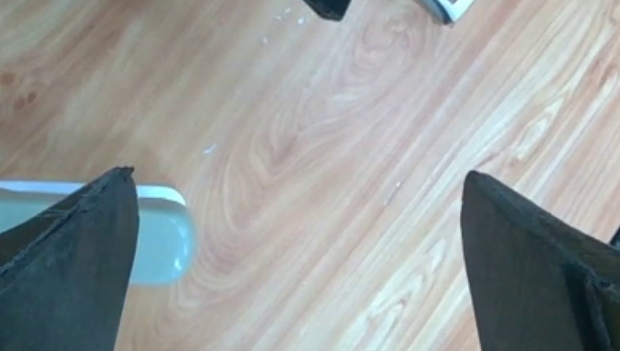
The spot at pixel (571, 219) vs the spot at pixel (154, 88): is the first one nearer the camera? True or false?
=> False
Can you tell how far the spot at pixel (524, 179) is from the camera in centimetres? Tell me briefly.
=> Roughly 34.7 centimetres.
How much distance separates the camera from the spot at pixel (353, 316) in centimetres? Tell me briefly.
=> That's 32.7 centimetres.
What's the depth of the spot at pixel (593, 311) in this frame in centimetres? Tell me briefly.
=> About 8.5 centimetres from the camera.
